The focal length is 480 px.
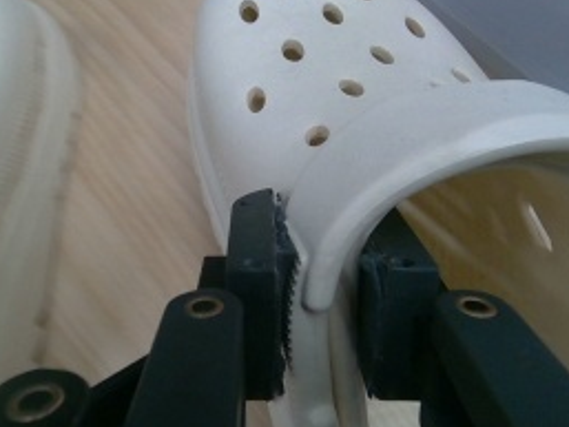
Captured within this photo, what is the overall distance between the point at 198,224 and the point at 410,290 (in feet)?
0.538

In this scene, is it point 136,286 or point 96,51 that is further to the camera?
point 96,51

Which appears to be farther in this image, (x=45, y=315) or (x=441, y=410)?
(x=45, y=315)

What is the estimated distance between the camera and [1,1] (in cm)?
20.7

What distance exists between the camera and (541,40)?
0.243m

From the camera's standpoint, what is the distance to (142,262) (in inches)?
8.85

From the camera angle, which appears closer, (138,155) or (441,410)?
(441,410)

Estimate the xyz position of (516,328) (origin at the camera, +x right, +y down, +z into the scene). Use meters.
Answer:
(0.032, 0.016, 0.067)

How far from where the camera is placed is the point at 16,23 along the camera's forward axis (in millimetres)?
211

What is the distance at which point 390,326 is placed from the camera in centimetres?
7.8

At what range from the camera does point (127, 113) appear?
25.1 cm

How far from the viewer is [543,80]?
23.6 centimetres

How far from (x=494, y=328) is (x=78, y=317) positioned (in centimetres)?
19.8

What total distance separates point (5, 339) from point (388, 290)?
0.572ft

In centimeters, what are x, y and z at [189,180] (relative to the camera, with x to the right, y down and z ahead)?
(-4.7, -1.7, 23.7)

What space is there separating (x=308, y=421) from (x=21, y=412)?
5.0 centimetres

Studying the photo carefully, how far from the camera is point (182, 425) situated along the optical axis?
0.051 metres

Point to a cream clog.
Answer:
(375, 102)
